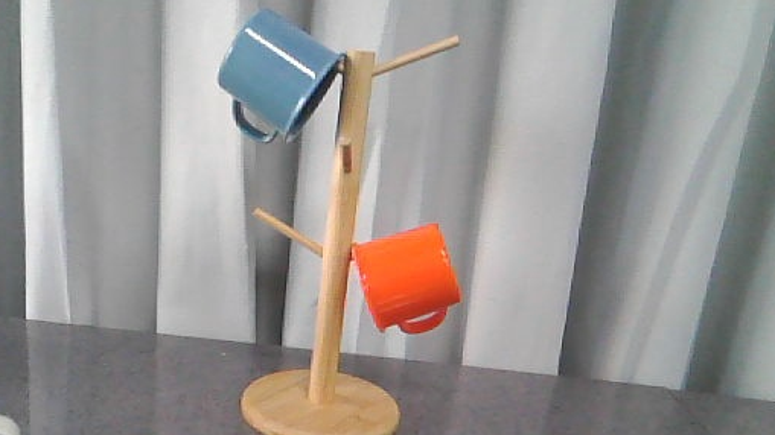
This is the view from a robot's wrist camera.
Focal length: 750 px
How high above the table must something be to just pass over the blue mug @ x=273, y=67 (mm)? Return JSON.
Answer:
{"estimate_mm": 294}
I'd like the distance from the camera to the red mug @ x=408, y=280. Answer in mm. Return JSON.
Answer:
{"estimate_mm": 556}
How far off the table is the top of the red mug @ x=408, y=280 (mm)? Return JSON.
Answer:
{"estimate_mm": 157}
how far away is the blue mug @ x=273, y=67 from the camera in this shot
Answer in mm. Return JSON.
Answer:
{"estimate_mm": 519}
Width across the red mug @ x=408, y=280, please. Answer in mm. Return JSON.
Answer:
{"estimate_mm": 67}
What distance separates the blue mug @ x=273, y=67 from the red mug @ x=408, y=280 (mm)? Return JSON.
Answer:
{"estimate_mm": 180}
